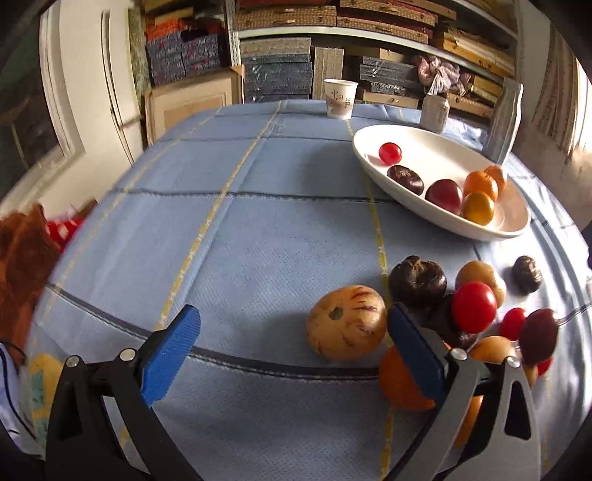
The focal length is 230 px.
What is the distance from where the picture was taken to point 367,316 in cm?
10.4

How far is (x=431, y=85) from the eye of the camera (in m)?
0.848

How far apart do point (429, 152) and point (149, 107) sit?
147.8 centimetres

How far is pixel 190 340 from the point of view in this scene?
0.096 meters

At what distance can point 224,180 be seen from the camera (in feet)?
0.838

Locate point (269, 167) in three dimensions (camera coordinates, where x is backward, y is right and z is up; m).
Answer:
(-0.273, -0.029, 0.096)

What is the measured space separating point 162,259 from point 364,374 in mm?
179

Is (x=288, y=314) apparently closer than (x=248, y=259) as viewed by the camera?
Yes

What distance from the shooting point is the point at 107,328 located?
0.127 m

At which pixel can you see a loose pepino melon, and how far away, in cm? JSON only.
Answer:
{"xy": [346, 323], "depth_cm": 10.4}

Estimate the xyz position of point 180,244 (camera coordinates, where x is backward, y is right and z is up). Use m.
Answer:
(-0.188, -0.102, -0.001)

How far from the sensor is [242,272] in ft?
0.552

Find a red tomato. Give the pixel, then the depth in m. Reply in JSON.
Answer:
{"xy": [474, 306], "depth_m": 0.092}

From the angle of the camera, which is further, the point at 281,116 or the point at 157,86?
the point at 157,86

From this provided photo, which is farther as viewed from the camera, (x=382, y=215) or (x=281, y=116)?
(x=281, y=116)

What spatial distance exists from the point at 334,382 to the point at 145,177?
0.336m

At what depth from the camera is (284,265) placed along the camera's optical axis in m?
0.171

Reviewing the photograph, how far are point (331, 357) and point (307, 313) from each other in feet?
0.134

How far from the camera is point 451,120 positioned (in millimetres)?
455
